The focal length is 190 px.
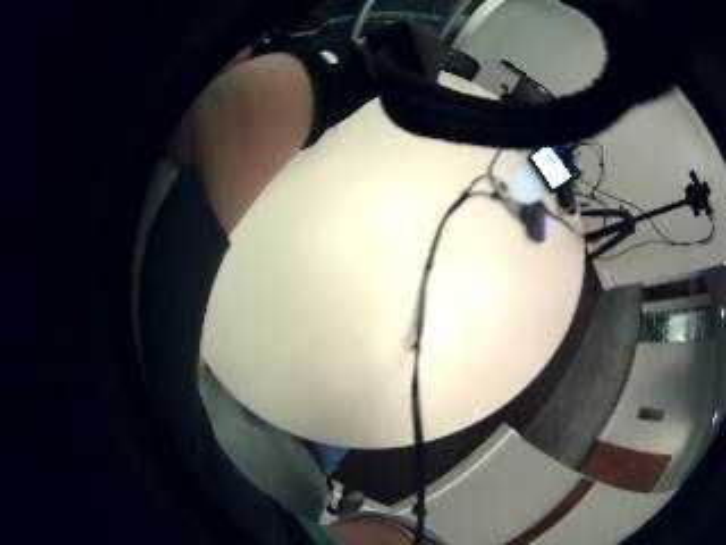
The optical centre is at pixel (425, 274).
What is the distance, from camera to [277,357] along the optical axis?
18.3cm

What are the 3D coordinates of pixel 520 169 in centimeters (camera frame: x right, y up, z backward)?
(25.0, 27.8, -39.6)

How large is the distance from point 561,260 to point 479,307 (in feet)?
0.956

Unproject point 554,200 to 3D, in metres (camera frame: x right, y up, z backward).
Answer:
(0.372, 0.213, -0.424)

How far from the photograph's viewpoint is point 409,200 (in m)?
0.284

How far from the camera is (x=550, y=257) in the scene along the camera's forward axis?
1.232 ft

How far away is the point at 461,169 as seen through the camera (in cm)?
33.1

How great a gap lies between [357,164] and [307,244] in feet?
0.495

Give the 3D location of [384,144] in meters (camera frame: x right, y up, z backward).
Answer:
(-0.073, 0.231, -0.271)

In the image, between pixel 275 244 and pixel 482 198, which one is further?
pixel 482 198

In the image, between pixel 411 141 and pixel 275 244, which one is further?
pixel 411 141

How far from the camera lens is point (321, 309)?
0.217 metres

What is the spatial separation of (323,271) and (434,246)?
16.2cm

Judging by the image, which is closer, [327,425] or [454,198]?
[327,425]

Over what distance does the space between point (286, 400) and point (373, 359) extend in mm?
153

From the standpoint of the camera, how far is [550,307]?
1.169ft

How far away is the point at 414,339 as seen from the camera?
0.254m

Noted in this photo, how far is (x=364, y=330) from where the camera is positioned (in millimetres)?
232

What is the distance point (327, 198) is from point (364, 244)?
0.310ft

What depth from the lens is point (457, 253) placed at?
29.5cm

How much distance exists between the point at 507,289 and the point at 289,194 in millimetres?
401
